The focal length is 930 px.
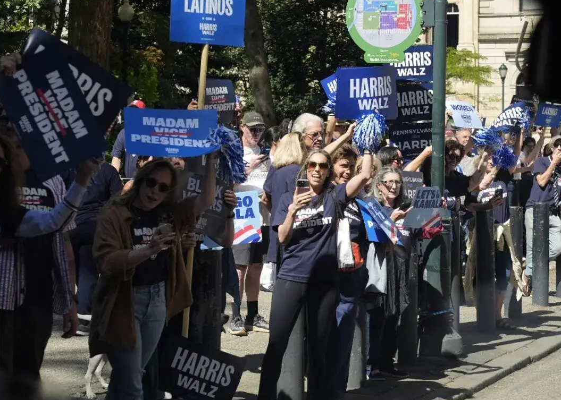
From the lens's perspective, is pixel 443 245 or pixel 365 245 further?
pixel 443 245

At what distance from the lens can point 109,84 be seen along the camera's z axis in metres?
4.51

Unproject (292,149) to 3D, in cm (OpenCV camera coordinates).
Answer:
(9, -38, 692)

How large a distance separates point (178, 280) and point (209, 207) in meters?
0.49

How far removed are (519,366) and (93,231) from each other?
4.12m

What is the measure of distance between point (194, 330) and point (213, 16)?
2038 millimetres

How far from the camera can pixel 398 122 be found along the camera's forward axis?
30.0 ft

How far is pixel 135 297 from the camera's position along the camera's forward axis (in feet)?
16.5

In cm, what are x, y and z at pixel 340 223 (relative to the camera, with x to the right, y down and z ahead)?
(41, 16, 635)

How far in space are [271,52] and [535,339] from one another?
22.0m

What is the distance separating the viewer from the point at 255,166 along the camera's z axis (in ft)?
29.9

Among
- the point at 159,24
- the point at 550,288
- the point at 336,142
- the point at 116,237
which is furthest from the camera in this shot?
the point at 159,24

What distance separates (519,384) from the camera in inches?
318

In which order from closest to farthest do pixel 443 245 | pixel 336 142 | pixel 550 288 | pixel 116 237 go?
pixel 116 237, pixel 336 142, pixel 443 245, pixel 550 288

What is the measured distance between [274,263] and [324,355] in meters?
2.08

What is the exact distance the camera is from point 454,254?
9072 millimetres

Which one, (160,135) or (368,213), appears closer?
(160,135)

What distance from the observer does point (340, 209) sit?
20.6ft

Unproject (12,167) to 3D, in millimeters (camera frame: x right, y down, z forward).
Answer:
(-1319, -160, 4576)

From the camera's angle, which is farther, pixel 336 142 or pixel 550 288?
pixel 550 288

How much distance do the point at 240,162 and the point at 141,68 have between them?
762 inches

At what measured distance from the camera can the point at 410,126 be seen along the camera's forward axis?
9.17m

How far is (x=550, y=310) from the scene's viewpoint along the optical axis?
11668 mm
